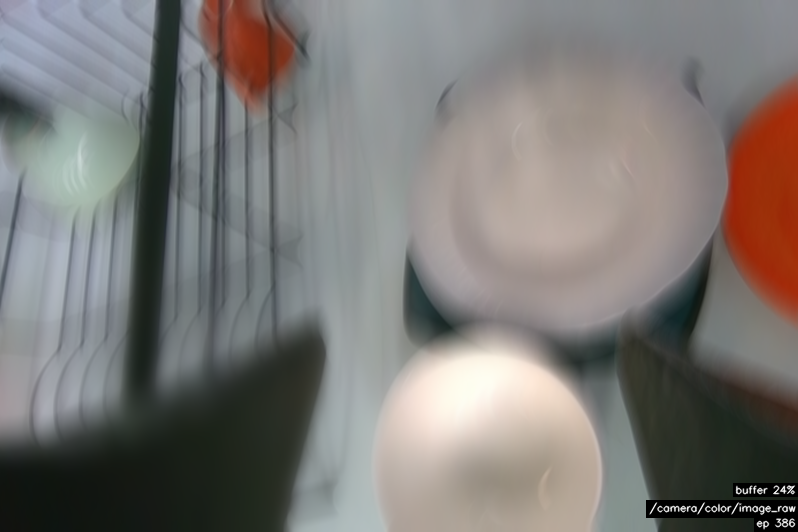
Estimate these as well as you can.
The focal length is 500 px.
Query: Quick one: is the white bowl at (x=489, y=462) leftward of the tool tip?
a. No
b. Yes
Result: a.
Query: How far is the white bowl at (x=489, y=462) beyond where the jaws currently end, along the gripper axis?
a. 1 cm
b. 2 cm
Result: b.
